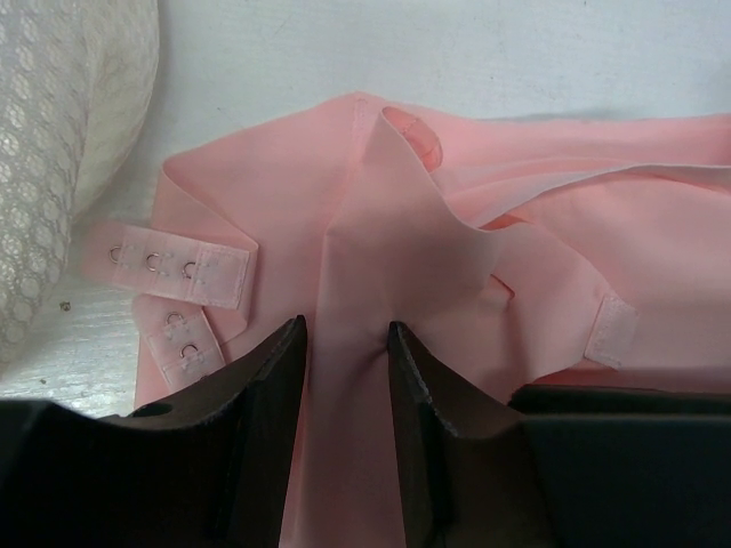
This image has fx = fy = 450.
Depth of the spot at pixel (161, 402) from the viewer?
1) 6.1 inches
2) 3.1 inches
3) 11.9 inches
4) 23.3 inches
2
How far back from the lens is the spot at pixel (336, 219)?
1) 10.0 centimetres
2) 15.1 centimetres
2
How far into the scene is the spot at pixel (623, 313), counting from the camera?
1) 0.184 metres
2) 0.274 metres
1
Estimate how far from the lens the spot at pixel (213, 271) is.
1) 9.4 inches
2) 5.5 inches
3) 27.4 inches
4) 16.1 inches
2
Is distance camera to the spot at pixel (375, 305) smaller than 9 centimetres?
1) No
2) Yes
1
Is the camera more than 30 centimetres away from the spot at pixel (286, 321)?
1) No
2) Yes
1
